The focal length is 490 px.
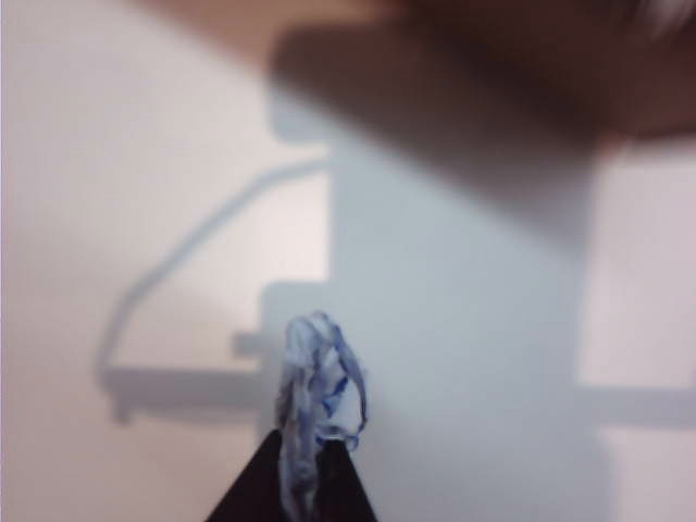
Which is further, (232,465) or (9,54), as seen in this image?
(232,465)

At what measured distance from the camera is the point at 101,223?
141 mm

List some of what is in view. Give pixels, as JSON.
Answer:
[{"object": "ball", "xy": [315, 381]}]

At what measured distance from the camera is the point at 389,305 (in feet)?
0.465

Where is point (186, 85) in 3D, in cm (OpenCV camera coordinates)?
(-4.4, -4.6, 13.0)

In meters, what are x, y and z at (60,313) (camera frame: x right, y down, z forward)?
(-0.088, 0.016, 0.149)

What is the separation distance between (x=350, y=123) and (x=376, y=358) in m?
0.067

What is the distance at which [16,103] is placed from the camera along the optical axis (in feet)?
0.440

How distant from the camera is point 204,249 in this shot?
0.141 m

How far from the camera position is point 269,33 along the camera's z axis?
126mm

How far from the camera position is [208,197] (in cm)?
13.8

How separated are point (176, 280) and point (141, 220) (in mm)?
19

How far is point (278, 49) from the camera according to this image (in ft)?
0.417

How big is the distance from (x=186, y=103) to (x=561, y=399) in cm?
13.4

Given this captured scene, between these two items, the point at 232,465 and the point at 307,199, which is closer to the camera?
the point at 307,199

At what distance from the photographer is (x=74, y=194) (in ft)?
0.459
